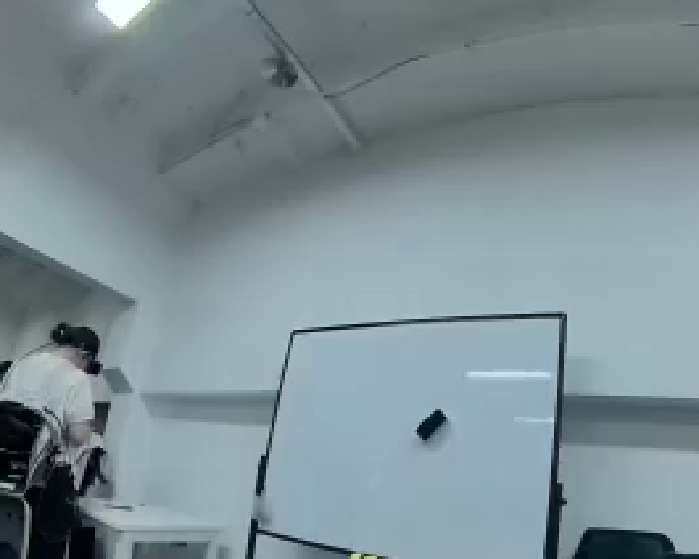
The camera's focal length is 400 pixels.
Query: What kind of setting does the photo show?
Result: It shows an indoor room with pale walls and a curved ceiling.
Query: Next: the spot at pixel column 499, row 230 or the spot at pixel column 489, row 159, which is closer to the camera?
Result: spot at pixel column 499, row 230
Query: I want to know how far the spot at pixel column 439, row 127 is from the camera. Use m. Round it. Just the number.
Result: 2.5
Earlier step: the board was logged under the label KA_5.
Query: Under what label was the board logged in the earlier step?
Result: The board was logged under the label KA_5.
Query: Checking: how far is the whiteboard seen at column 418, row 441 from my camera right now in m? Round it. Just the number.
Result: 1.3
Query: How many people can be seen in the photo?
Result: One person
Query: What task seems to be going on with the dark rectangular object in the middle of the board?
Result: No task on it is plain to see, as the object is just resting against the board with nothing touching it.
